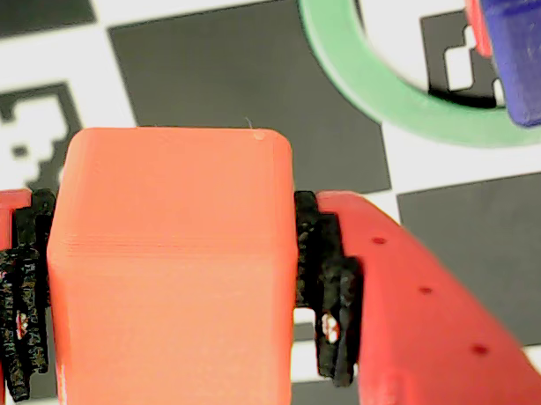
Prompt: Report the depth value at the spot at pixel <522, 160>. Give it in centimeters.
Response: The depth is 26.5 centimeters.

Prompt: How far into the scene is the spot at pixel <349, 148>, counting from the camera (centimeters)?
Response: Roughly 26.9 centimeters.

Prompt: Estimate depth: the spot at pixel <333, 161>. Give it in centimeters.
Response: Depth: 27.2 centimeters.

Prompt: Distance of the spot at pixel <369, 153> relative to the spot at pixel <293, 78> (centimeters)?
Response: I'd say 5.0 centimeters.

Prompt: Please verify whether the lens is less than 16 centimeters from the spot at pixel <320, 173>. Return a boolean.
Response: False

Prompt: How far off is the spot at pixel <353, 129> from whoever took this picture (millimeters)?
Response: Depth: 266 millimeters.

